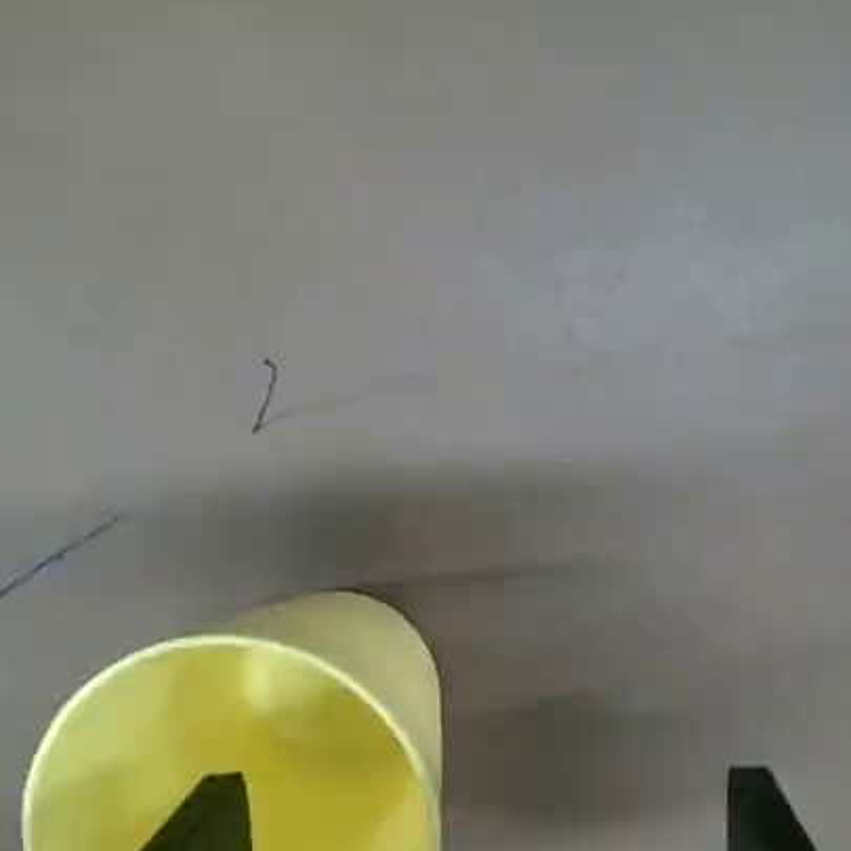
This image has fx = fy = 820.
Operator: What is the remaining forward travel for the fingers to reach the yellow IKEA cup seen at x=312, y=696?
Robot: 2.7 inches forward.
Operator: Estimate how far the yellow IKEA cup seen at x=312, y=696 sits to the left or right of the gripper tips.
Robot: Something like 2.2 inches left.
